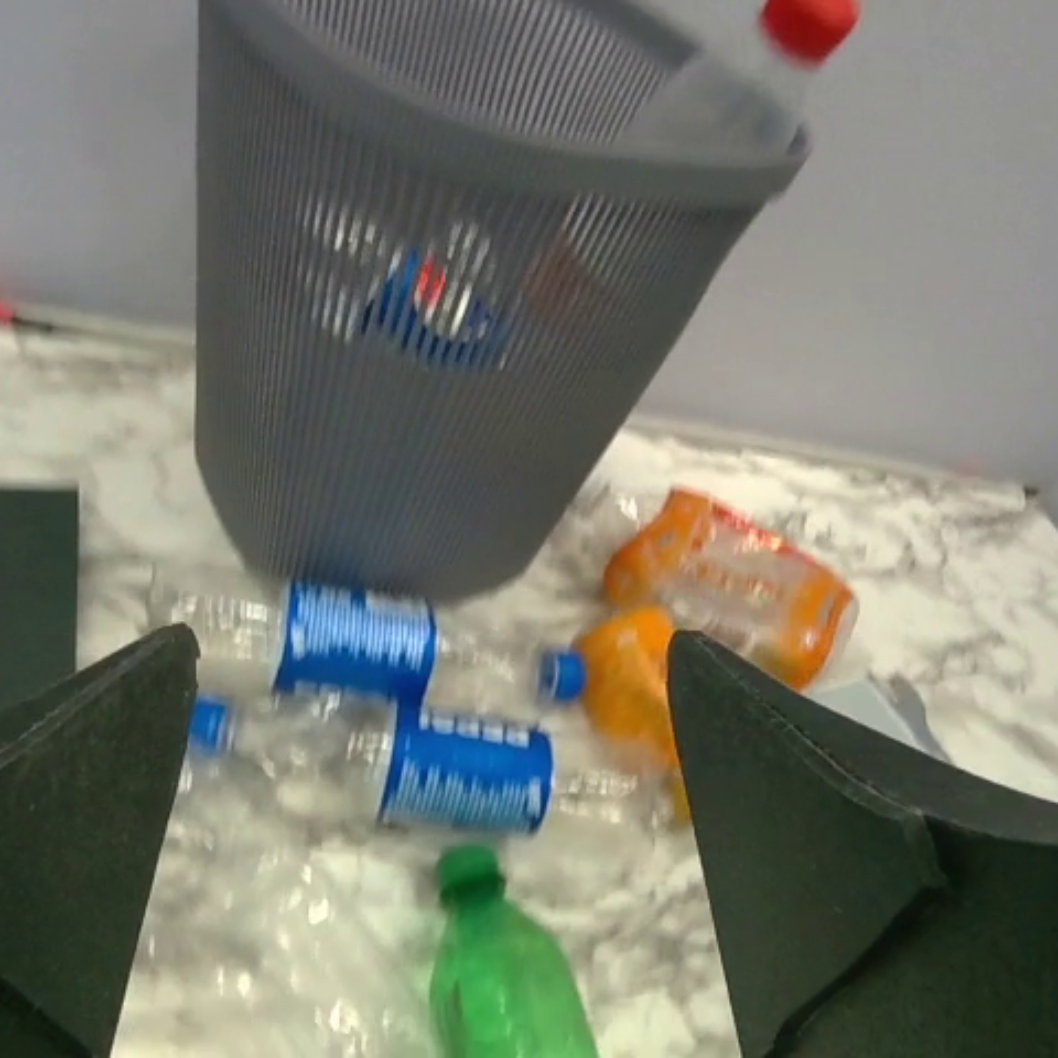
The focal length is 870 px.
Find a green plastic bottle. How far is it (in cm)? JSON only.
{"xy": [503, 997], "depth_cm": 33.7}
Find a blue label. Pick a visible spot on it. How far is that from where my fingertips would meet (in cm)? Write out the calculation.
Where the fingertips would meet: pixel (431, 649), depth ≈ 14.9 cm
Blue label: pixel (474, 772), depth ≈ 39.3 cm
Ahead = object depth - fingertip depth = 39.3 - 14.9 = 24.4 cm
Right of the fingertips ≈ 0.9 cm
Down from the fingertips ≈ 8.7 cm
Total distance = √(ahead² + right² + down²) = √(24.4² + 0.9² + 8.7²) = 25.9 cm
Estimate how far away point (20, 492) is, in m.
0.460
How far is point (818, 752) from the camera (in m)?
0.090
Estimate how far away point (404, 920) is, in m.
0.396
